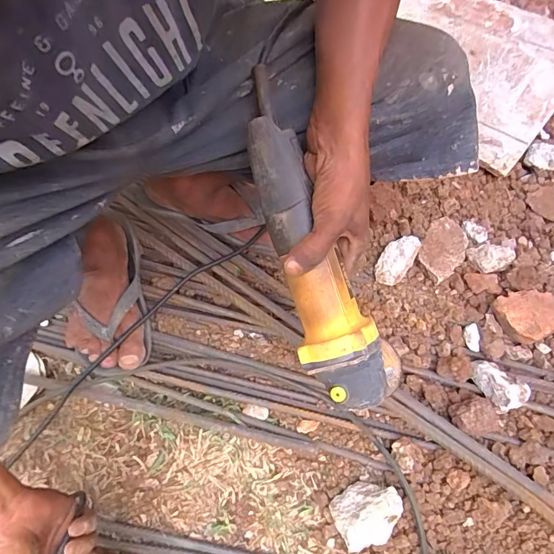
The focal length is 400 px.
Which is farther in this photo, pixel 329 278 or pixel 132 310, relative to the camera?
pixel 132 310

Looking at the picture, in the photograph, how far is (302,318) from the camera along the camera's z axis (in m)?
0.353

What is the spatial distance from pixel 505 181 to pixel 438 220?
128 mm

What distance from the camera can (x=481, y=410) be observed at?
0.459m

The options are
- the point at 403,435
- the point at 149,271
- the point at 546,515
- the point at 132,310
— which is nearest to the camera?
the point at 546,515

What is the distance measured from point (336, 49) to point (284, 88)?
3.03 inches

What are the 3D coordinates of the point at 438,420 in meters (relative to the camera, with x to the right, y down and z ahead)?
(0.201, 0.178, 0.457)

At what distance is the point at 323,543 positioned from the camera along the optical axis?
0.446 meters

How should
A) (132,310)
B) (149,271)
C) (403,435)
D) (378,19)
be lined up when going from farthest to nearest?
(149,271)
(132,310)
(403,435)
(378,19)

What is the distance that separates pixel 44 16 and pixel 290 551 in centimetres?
52.3

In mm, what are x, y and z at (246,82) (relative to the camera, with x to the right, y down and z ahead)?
(-24, -177, 386)

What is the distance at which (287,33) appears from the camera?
38.2 centimetres

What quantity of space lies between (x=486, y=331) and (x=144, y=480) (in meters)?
0.496

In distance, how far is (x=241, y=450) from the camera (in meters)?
0.516

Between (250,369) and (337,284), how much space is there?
0.266 meters

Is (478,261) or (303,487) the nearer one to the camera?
(303,487)

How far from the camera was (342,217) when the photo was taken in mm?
321

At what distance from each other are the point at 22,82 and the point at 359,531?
1.580 feet

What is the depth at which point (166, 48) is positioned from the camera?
30.3 cm

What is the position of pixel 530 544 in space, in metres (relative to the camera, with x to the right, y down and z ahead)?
(0.286, 0.303, 0.393)

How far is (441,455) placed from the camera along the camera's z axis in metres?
0.463

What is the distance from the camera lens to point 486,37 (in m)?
0.677

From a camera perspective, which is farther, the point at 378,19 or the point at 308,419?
the point at 308,419
